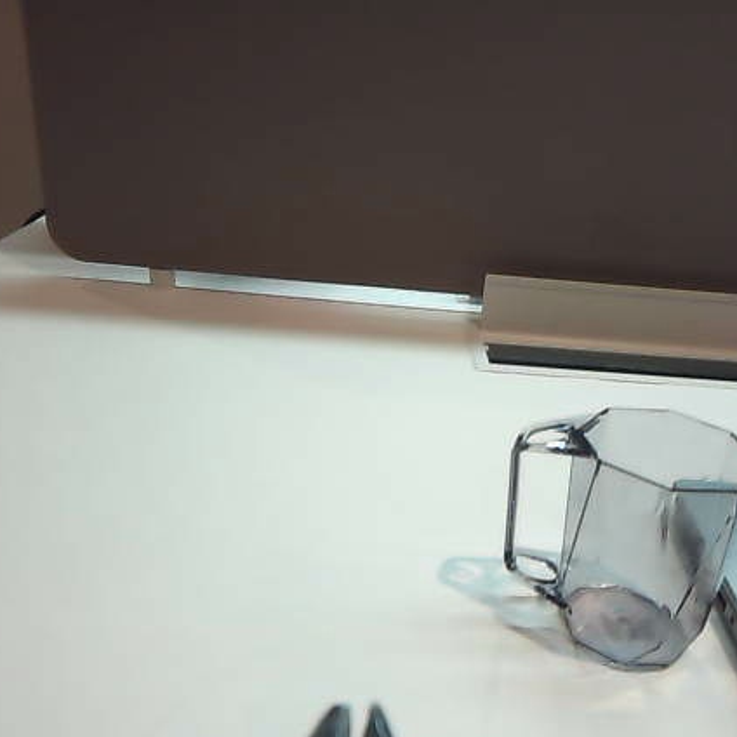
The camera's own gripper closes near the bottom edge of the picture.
1. How much farther forward along the gripper's pointing direction is the cup than the fingertips?
A: 5 inches B: 3 inches C: 8 inches D: 14 inches
C: 8 inches
2. Sideways move to line up with the cup, please.
A: left: 3 inches B: right: 3 inches
B: right: 3 inches
